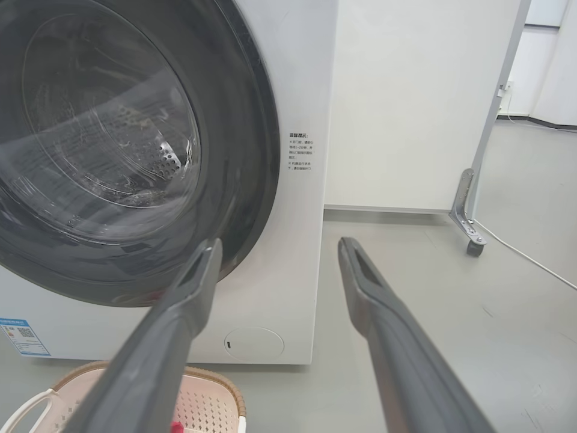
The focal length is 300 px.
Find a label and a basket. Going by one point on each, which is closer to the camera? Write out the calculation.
Label: at (302, 145), depth ≈ 35.8 cm
Basket: at (208, 412), depth ≈ 44.6 cm
Comparison: 35.8 < 44.6
Closer: label
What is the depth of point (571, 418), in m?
0.499
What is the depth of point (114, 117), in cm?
37.9
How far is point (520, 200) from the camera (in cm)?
132.3
